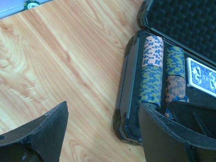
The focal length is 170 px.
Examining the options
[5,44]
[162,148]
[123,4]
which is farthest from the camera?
[123,4]

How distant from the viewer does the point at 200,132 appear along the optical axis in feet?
0.612

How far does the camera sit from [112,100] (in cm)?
30.8

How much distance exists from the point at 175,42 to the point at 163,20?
51mm

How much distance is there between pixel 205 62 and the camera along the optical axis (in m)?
0.388

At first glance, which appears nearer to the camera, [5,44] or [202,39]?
[5,44]

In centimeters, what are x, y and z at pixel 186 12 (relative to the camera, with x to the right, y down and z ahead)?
(16.7, -14.6, 36.6)

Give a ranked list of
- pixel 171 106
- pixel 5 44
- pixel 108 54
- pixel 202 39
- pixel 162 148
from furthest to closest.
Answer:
1. pixel 202 39
2. pixel 108 54
3. pixel 5 44
4. pixel 171 106
5. pixel 162 148

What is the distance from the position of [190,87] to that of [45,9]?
31.0cm

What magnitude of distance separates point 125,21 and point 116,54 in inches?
3.89

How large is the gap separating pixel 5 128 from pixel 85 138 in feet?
0.372

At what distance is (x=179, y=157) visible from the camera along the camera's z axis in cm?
7.1

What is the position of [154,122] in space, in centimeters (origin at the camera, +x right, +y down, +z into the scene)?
(2.8, 2.5, 10.4)

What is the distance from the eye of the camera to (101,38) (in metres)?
0.350

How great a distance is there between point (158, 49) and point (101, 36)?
116mm

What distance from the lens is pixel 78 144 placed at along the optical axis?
254 mm

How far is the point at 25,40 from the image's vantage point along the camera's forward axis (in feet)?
0.915

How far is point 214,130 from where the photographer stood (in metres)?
0.177

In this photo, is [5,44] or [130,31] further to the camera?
[130,31]

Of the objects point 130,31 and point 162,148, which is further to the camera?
point 130,31

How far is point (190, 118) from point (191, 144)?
153 millimetres

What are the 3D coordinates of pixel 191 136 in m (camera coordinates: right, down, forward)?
(0.038, 0.026, 0.079)

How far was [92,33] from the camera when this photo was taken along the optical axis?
0.343 m
